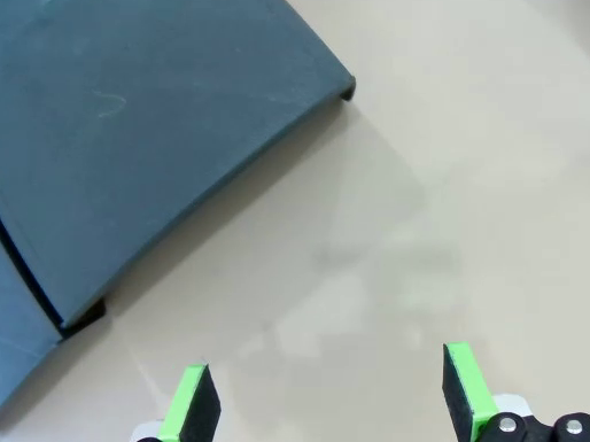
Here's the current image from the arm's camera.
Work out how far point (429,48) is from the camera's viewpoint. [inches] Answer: 10.3
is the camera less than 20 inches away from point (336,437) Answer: Yes.
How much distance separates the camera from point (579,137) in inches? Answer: 9.0
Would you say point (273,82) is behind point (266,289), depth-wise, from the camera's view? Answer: No.
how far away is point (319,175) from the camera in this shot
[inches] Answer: 10.4
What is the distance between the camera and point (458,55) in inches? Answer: 10.1
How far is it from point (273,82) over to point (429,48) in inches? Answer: 4.9
